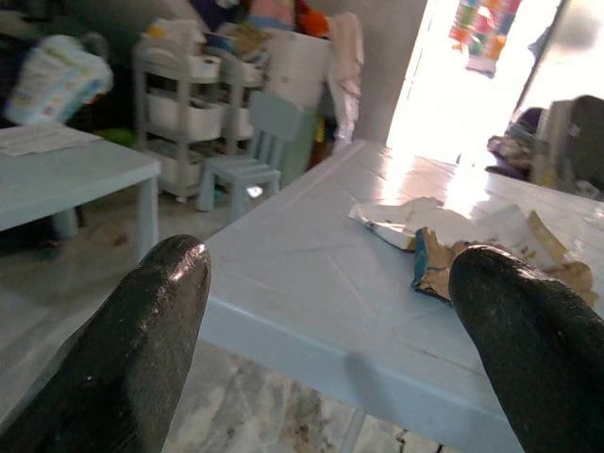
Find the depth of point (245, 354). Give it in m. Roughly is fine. About 0.27 meters
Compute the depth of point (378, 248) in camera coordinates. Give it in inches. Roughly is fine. About 15 inches
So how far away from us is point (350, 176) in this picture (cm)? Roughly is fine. About 64 centimeters
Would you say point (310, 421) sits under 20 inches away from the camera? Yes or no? No
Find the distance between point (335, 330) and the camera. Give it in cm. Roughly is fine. About 27 centimeters
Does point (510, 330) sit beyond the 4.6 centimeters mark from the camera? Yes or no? Yes
